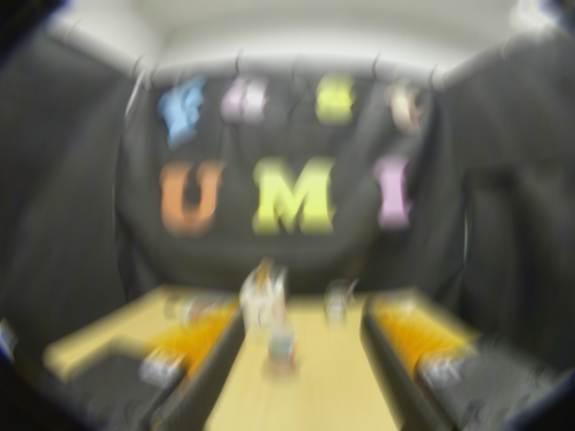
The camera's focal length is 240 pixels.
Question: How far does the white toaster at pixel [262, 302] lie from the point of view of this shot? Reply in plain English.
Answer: The white toaster at pixel [262, 302] lies at roughly 63.2 cm from the camera.

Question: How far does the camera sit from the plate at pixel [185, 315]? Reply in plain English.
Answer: Along the camera's viewing axis, the plate at pixel [185, 315] is 71.1 cm out.

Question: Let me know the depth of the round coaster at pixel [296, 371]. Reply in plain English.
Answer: Relative to the camera, the round coaster at pixel [296, 371] sits at a depth of 44.6 cm.

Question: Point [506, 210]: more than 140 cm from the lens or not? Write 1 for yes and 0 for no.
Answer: 0

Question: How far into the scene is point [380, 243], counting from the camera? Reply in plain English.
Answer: Seen from the camera, point [380, 243] lies at a depth of 98.5 cm.

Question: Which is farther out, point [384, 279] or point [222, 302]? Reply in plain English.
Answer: Of point [384, 279] and point [222, 302], the more distant from the viewpoint is point [384, 279].

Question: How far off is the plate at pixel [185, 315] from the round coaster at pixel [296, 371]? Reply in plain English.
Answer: The distance of the round coaster at pixel [296, 371] from the plate at pixel [185, 315] is about 45.5 cm.

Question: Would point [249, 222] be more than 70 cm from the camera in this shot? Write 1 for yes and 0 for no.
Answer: 1

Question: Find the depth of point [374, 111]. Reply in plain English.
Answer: Along the camera's viewing axis, point [374, 111] is 104.7 cm out.

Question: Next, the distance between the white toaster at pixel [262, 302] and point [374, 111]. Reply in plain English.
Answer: The white toaster at pixel [262, 302] and point [374, 111] are 109.7 cm apart.

